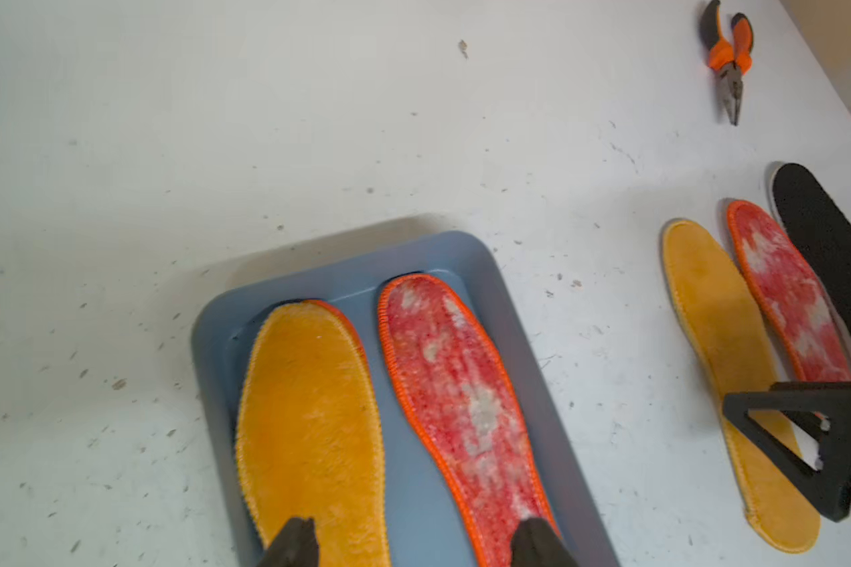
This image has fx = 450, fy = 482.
| left or right from the jaws to the mustard-yellow insole at (720, 314) | right |
| the mustard-yellow insole at (720, 314) forward separation from the jaw tips along the approach axis | 24.6 cm |
